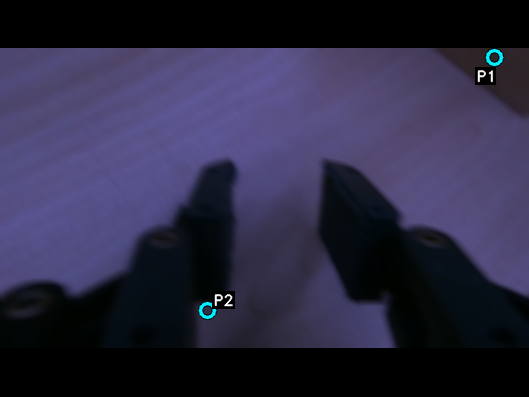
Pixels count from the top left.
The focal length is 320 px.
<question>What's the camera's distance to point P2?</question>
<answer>It's 9.7 centimeters away.</answer>
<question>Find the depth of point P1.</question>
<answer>It's 14.2 centimeters away.</answer>
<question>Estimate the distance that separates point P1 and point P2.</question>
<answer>About 15.8 centimeters, straight-line.</answer>
